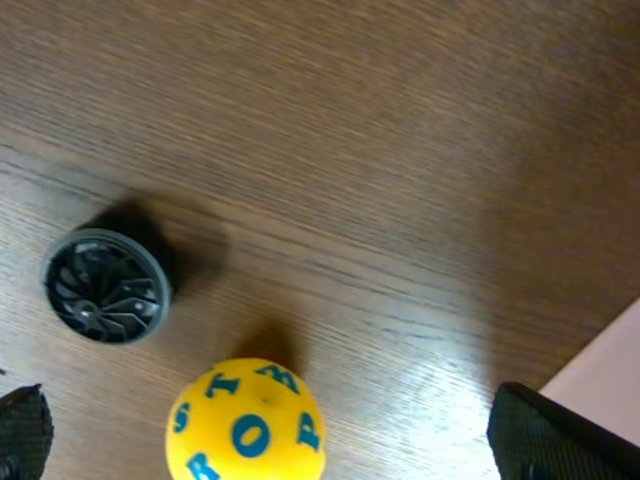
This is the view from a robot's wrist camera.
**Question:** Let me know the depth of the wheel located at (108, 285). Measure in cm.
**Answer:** 17.4

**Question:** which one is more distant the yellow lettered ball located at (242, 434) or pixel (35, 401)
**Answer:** yellow lettered ball located at (242, 434)

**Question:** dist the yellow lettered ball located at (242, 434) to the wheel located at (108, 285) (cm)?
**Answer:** 7.6

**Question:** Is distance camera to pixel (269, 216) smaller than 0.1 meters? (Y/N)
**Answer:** N

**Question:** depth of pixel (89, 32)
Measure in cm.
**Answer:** 16.0

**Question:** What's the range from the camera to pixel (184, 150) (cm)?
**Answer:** 17.6

